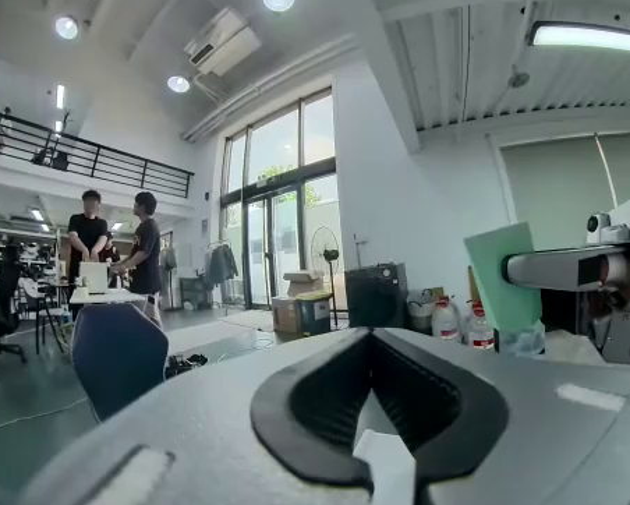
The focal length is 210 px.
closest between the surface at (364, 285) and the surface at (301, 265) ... the surface at (364, 285)
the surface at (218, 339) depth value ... 8.9 feet
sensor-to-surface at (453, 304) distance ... 6.2 feet
